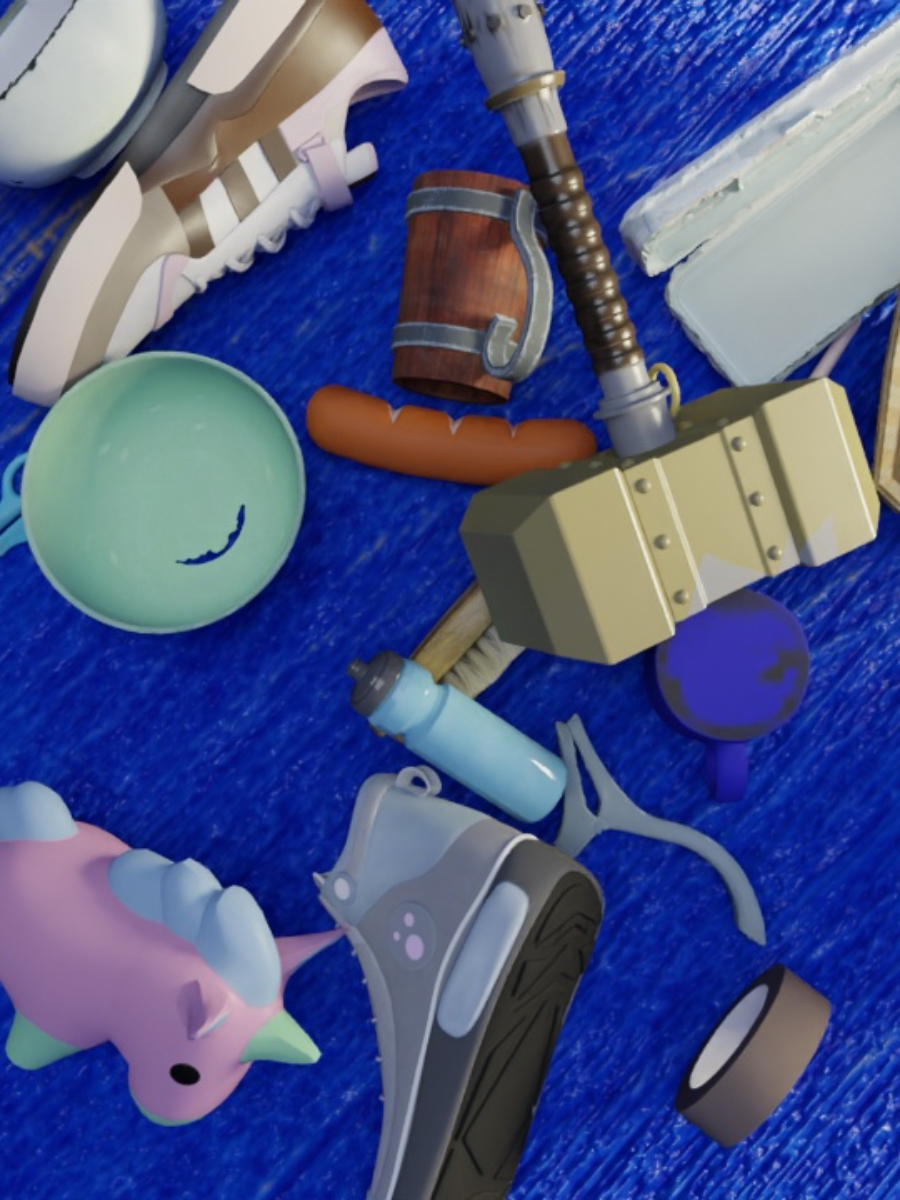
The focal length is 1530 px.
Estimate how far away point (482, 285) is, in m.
0.789
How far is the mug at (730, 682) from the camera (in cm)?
81.7
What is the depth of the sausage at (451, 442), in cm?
85.6
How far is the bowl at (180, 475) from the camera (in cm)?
83.6
